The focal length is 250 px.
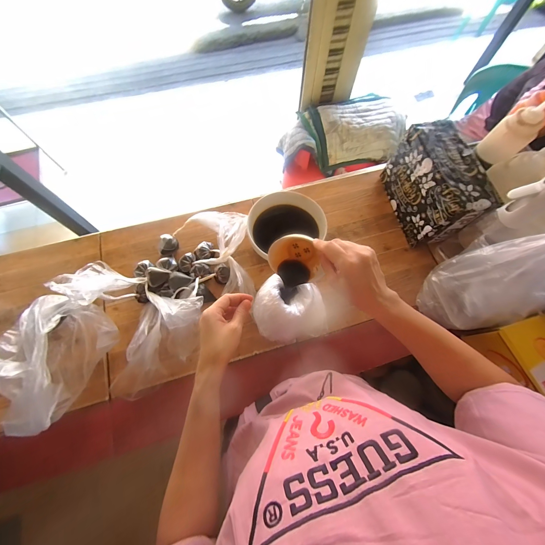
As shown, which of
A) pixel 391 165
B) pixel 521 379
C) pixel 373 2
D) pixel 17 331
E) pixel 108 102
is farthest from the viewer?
pixel 108 102

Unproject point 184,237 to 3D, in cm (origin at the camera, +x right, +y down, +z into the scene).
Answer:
(-22.2, -8.9, 63.0)

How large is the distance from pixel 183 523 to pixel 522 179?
2.697ft

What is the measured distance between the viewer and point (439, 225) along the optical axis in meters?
0.536

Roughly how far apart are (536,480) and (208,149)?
2.276 metres

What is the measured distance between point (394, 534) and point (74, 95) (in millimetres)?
2925

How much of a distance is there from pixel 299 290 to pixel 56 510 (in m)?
1.734

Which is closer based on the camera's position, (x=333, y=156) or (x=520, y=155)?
(x=520, y=155)

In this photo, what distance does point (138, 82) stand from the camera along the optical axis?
2.172m

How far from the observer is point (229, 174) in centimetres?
213.8

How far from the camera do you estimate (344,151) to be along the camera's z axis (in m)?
1.169

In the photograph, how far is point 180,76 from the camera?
222.3 centimetres

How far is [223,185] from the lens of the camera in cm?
217.9

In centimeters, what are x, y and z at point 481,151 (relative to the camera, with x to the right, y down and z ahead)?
(47.8, -27.7, 56.8)

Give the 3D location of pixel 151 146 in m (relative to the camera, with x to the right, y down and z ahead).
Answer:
(-0.924, -0.958, 1.894)

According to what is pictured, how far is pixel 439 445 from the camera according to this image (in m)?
0.215

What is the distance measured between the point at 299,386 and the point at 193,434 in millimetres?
159

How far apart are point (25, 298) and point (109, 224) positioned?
1.513 meters

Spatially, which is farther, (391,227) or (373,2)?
(373,2)

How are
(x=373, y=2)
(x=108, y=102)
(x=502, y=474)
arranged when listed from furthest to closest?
(x=108, y=102)
(x=373, y=2)
(x=502, y=474)

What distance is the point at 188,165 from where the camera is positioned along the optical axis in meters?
2.033

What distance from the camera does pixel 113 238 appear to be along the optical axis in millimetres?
630

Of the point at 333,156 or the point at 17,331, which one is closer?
the point at 17,331
